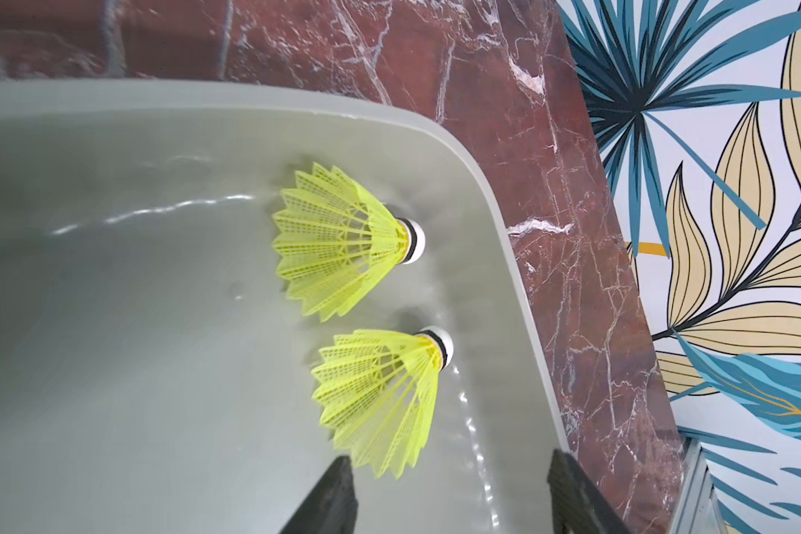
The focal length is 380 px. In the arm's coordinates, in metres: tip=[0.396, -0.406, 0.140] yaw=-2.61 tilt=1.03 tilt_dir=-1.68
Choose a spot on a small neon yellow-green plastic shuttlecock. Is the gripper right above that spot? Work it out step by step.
Small neon yellow-green plastic shuttlecock: at (376, 375)
Spot straight below the gripper: (277, 428)
Gap right in the image ~ 0.050 m
Gap up in the image ~ 0.023 m
Image right, in the arm's axes = (cos(yaw), sin(yaw)) = (cos(-2.61), sin(-2.61)) = (-0.862, -0.507)
Image up, in the arm's axes = (-sin(yaw), cos(yaw)) = (0.507, -0.862)
Move = gap right * image right + gap up * image up = 0.050 * (-0.862, -0.507) + 0.023 * (0.507, -0.862) = (-0.031, -0.045) m
New position = tip + move = (0.396, -0.406) + (-0.031, -0.045) = (0.365, -0.451) m
Distance to move = sqrt((-0.031)**2 + (-0.045)**2) = 0.055 m
Lined up (within 0.02 m)? 0.055 >= 0.02, so no
